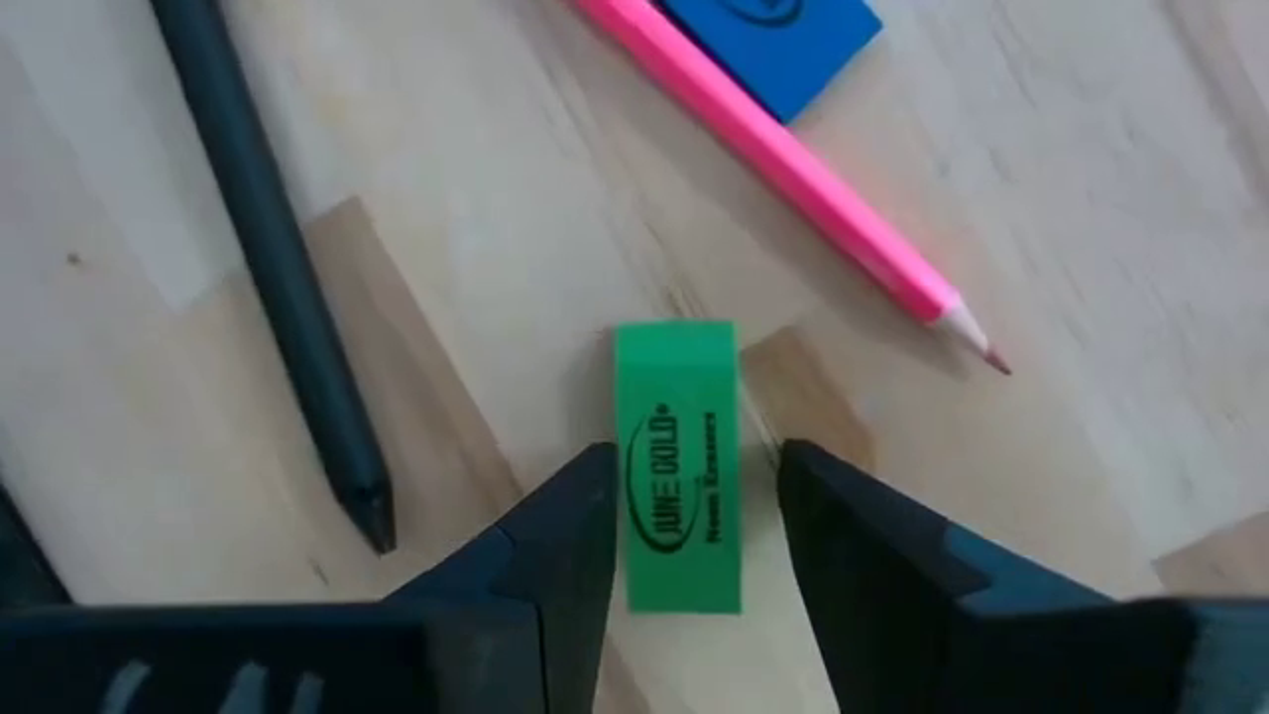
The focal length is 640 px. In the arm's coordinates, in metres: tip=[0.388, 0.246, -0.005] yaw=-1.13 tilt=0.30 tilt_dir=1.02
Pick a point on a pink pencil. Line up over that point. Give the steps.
Pink pencil: pixel (671, 58)
Where the gripper would land: (709, 468)
Error right in the picture ≈ -0.006 m
Error up in the picture ≈ 0.065 m
Picture right, in the arm's axes = (cos(yaw), sin(yaw)) = (cos(-1.13), sin(-1.13)) = (0.427, -0.904)
Picture up, in the arm's axes = (-sin(yaw), cos(yaw)) = (0.904, 0.427)
Move = error right * picture right + error up * picture up = -0.006 * (0.427, -0.904) + 0.065 * (0.904, 0.427) = (0.056, 0.033) m
Goal = tip + move = (0.388, 0.246) + (0.056, 0.033) = (0.444, 0.279) m
Length of the move = sqrt(0.056^2 + 0.033^2) = 0.065 m
Lined up already (within 0.02 m)? 0.065 >= 0.02, so no
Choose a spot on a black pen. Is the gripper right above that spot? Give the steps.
Black pen: pixel (363, 469)
Where the gripper would land: (709, 468)
Error right in the picture ≈ -0.057 m
Error up in the picture ≈ 0.000 m
Picture right, in the arm's axes = (cos(yaw), sin(yaw)) = (cos(-1.13), sin(-1.13)) = (0.427, -0.904)
Picture up, in the arm's axes = (-sin(yaw), cos(yaw)) = (0.904, 0.427)
Move = error right * picture right + error up * picture up = -0.057 * (0.427, -0.904) + 0.000 * (0.904, 0.427) = (-0.024, 0.052) m
Goal = tip + move = (0.388, 0.246) + (-0.024, 0.052) = (0.364, 0.298) m
Length of the move = sqrt((-0.024)^2 + 0.052^2) = 0.057 m
Lined up (within 0.02 m)? 0.057 >= 0.02, so no
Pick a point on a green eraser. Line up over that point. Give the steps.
Green eraser: pixel (677, 356)
Where the gripper would land: (709, 468)
Error right in the picture ≈ -0.004 m
Error up in the picture ≈ 0.020 m
Picture right, in the arm's axes = (cos(yaw), sin(yaw)) = (cos(-1.13), sin(-1.13)) = (0.427, -0.904)
Picture up, in the arm's axes = (-sin(yaw), cos(yaw)) = (0.904, 0.427)
Move = error right * picture right + error up * picture up = -0.004 * (0.427, -0.904) + 0.020 * (0.904, 0.427) = (0.016, 0.012) m
Goal = tip + move = (0.388, 0.246) + (0.016, 0.012) = (0.404, 0.258) m
Length of the move = sqrt(0.016^2 + 0.012^2) = 0.02000 m
Lined up already (within 0.02 m)? 0.02000 >= 0.02, so no
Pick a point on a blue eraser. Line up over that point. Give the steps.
Blue eraser: pixel (782, 42)
Where the gripper would land: (709, 468)
Error right in the picture ≈ 0.010 m
Error up in the picture ≈ 0.066 m
Picture right, in the arm's axes = (cos(yaw), sin(yaw)) = (cos(-1.13), sin(-1.13)) = (0.427, -0.904)
Picture up, in the arm's axes = (-sin(yaw), cos(yaw)) = (0.904, 0.427)
Move = error right * picture right + error up * picture up = 0.010 * (0.427, -0.904) + 0.066 * (0.904, 0.427) = (0.064, 0.019) m
Goal = tip + move = (0.388, 0.246) + (0.064, 0.019) = (0.452, 0.265) m
Length of the move = sqrt(0.064^2 + 0.019^2) = 0.067 m
Lined up already (within 0.02 m)? 0.067 >= 0.02, so no
